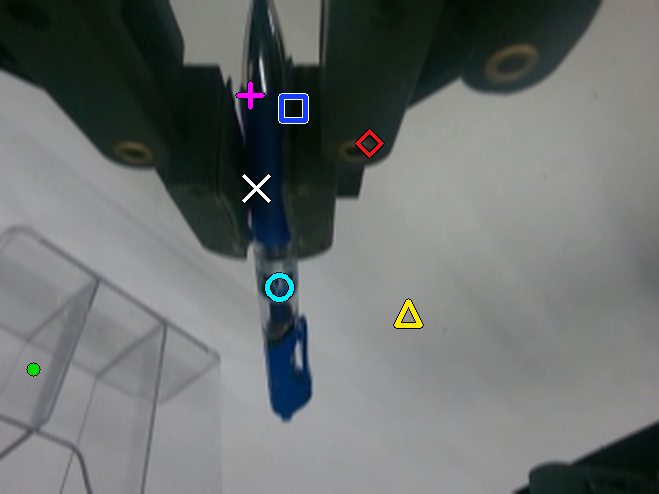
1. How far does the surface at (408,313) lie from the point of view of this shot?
26.5 centimeters
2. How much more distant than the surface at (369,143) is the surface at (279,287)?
3.6 centimeters
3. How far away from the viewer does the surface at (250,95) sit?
7.9 centimeters
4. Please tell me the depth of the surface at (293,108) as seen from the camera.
7.5 centimeters
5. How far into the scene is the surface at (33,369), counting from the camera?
14.9 centimeters
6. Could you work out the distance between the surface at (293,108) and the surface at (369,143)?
1.6 centimeters
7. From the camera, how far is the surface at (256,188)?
9.0 centimeters
